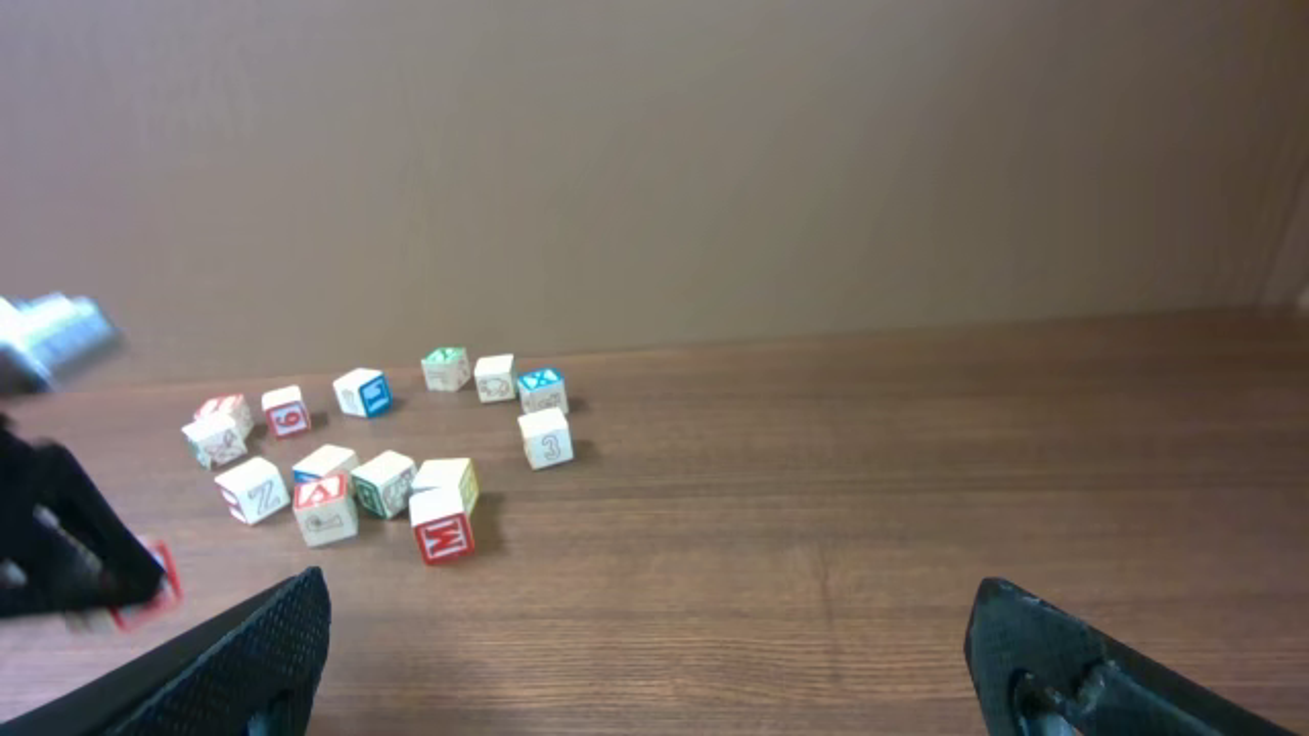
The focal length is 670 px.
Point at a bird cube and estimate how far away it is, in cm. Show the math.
Position in the image: (324, 510)
Edges: (316, 478), (333, 541)
Size in the image = √((333 − 316)² + (541 − 478)²) = 65 px
Physical size ≈ 4.1 cm
Distance from the camera = focal length × physical size / size in the image = 670 × 4.1 / 65 = 42.3 cm
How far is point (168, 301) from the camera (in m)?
0.637
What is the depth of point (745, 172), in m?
0.564
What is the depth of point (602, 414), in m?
0.528
